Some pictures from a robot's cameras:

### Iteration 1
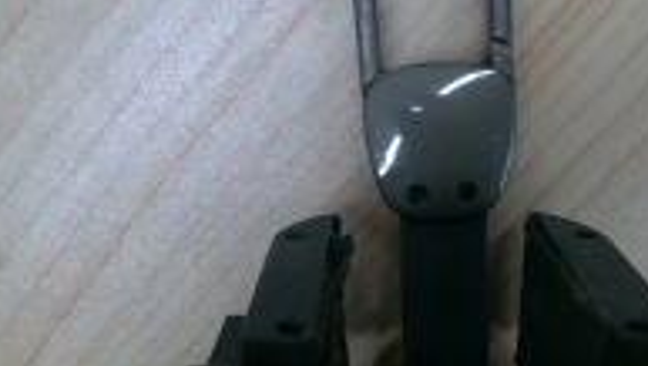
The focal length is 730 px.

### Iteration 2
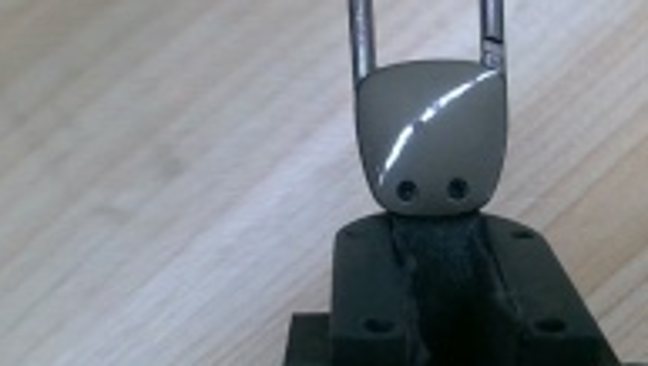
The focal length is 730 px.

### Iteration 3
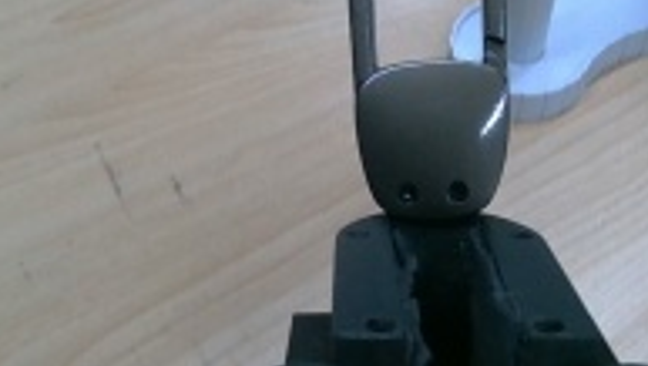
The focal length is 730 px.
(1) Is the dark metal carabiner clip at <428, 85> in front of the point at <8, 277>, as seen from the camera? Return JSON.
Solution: {"estimate": true}
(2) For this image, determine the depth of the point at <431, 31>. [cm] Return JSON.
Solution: {"estimate_cm": 32.7}
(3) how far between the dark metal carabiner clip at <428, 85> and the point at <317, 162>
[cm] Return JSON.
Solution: {"estimate_cm": 18.0}
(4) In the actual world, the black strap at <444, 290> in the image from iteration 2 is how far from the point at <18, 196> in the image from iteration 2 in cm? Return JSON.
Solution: {"estimate_cm": 10.4}
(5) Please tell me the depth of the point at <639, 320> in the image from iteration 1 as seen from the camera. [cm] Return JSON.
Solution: {"estimate_cm": 6.9}
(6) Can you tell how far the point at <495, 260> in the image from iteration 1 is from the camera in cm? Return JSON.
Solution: {"estimate_cm": 11.1}
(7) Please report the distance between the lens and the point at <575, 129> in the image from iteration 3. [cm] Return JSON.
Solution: {"estimate_cm": 29.0}
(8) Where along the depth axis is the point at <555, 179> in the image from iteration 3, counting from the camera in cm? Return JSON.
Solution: {"estimate_cm": 27.6}
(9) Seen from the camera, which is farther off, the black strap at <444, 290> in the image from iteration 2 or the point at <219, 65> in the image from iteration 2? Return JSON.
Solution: {"estimate": "point at <219, 65> in the image from iteration 2"}
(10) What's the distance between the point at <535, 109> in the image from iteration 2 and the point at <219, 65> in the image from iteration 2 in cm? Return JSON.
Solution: {"estimate_cm": 7.1}
